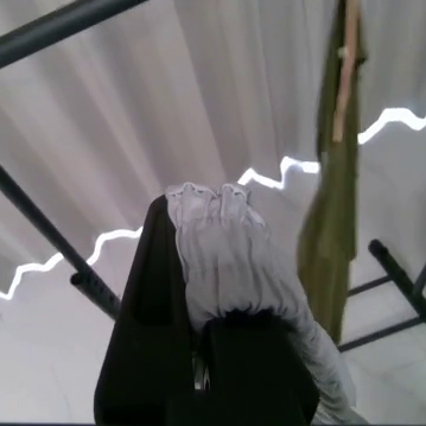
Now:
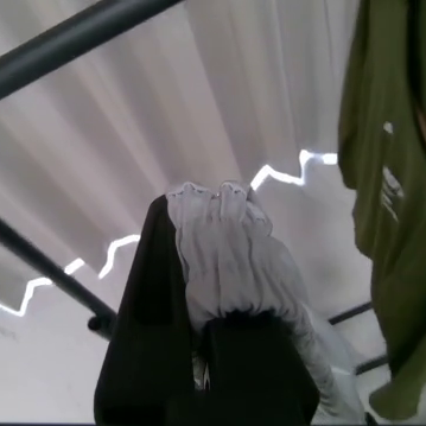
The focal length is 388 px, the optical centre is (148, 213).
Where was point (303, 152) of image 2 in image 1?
[285, 159]
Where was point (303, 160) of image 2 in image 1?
[284, 167]
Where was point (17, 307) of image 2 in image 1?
[5, 291]
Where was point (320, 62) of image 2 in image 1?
[302, 75]
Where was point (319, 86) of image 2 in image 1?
[301, 97]
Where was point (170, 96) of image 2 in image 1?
[162, 96]
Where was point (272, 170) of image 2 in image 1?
[255, 174]
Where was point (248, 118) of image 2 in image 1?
[234, 122]
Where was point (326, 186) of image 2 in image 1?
[305, 192]
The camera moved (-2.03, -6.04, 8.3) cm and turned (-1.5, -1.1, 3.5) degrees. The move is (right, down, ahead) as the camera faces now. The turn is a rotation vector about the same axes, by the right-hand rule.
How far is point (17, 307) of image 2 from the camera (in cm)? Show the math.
In image 1: (5, 291)
Lens distortion: small
Without the rotation = (5, 291) rotated by (1.5, 1.1, -3.5) degrees = (19, 288)
Parallax in y = 288 - 307 = -19 px
Pixels from centre = 288 - 213 = 75 px
Depth = (focal length * move down - pixels from centre * move ahead) / parallax = (388 * (-6.04) - 75 * 8.3) / (-19) = (-2343.52 - 622.5) / (-19) = -2966.02 / (-19) = 156.1 cm
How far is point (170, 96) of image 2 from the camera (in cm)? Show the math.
In image 1: (162, 96)
Lens distortion: small
Without the rotation = (162, 96) rotated by (1.5, 1.1, -3.5) degrees = (162, 84)
Parallax in y = 84 - 96 = -12 px
Pixels from centre = 84 - 213 = -129 px
Depth = (focal length * move down - pixels from centre * move ahead) / parallax = (388 * (-6.04) - (-129) * 8.3) / (-12) = (-2343.52 - (-1070.7)) / (-12) = -1272.82 / (-12) = 106.1 cm
